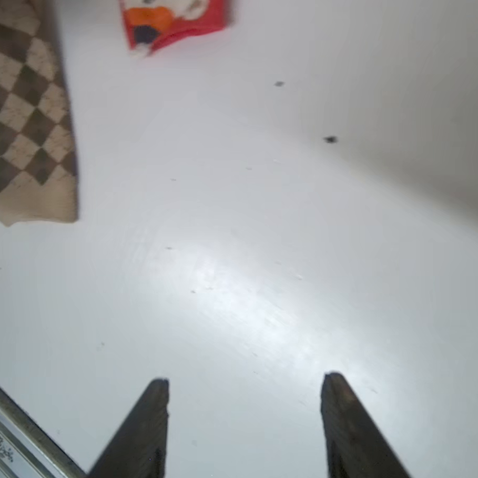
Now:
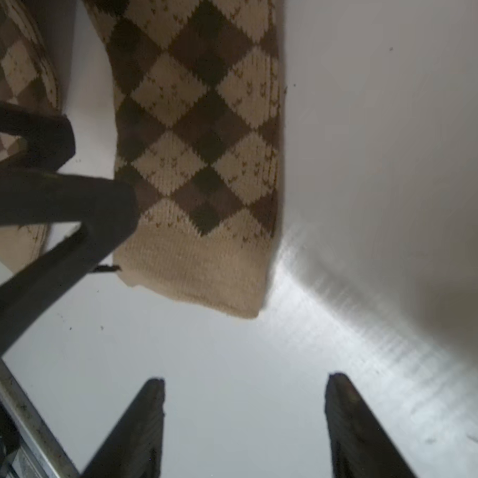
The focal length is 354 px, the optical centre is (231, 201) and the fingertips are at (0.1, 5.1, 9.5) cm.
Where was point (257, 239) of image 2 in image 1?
[65, 177]
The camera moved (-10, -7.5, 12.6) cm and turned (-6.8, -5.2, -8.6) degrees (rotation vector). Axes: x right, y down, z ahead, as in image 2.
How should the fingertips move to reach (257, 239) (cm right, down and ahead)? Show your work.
Same point in image 1: (65, 177)
Lens distortion: small
With the camera's turn undone = (65, 177) rotated by (6.8, 5.2, 8.6) degrees = (108, 114)
Parallax in x = 108 - 257 = -149 px
Pixels from centre = 108 - 231 = -123 px
Depth = (focal length × move right - pixels from centre × move ahead) / parallax = (354 × (-10) - (-123) × 12.6) / (-149) = (-3540 - (-1549.8)) / (-149) = -1990.2 / (-149) = 13.4 cm
Right of the camera = (x - centre x) × depth / focal length = (257 - 231) × 13.4 / 354 = 1.0 cm
Down from the camera = (y - centre y) × depth / focal length = (239 - 201) × 13.4 / 354 = 1.4 cm
Offset = (right, down, depth) - fingertips = (1.0, 1.4, 13.4) - (0.1, 5.1, 9.5) = (0.9, -3.7, 3.9) cm
Would the fingertips close on that exact spot? no
